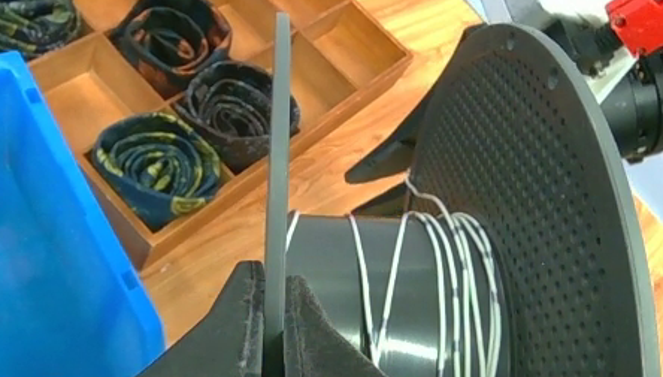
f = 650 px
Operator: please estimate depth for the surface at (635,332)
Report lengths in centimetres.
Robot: 11.6 centimetres
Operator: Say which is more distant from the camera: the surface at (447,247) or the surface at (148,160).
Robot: the surface at (148,160)
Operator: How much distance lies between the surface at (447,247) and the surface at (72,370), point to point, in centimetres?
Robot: 34.0 centimetres
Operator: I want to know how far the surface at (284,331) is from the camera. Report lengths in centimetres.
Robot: 10.5 centimetres
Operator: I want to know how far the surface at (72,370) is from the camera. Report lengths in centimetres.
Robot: 41.9 centimetres
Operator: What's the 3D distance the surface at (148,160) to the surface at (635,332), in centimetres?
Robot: 42.0 centimetres
